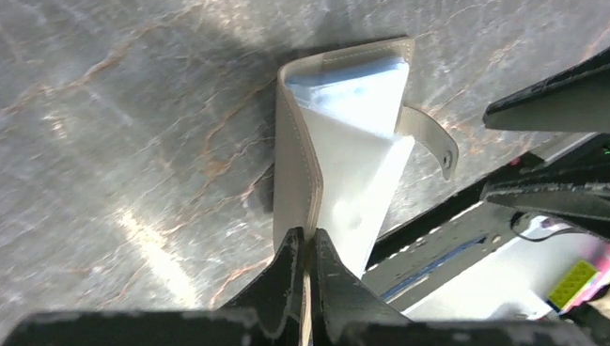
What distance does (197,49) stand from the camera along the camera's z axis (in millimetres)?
165

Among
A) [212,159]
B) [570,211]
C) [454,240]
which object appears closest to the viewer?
[570,211]

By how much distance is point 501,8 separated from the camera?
237 mm

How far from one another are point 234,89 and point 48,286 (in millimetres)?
131

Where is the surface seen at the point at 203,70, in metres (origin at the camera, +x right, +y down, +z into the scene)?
(-0.042, -0.043, 0.171)

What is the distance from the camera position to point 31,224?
0.570ft

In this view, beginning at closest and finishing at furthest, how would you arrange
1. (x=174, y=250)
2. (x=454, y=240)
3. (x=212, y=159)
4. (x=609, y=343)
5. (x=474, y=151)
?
(x=212, y=159), (x=174, y=250), (x=474, y=151), (x=454, y=240), (x=609, y=343)

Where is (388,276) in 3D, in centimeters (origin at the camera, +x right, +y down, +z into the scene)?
(7.6, 9.5, 36.7)

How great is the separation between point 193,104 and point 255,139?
3.8 centimetres

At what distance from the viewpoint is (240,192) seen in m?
0.22

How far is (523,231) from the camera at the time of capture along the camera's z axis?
45.6cm

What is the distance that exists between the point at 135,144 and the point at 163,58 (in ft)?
0.13

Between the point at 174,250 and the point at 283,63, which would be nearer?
the point at 283,63

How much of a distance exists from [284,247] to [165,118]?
0.288 feet

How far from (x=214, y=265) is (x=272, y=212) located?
0.05m

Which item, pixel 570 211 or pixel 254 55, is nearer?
pixel 570 211

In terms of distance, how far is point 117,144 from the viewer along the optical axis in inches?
6.77

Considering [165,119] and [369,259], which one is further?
[369,259]

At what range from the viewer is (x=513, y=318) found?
0.65 meters

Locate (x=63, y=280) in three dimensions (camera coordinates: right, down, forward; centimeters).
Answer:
(-11.8, 5.3, 19.8)

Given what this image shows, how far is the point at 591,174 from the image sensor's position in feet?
0.43

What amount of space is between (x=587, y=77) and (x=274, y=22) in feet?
0.40

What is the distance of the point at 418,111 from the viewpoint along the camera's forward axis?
24.0 cm
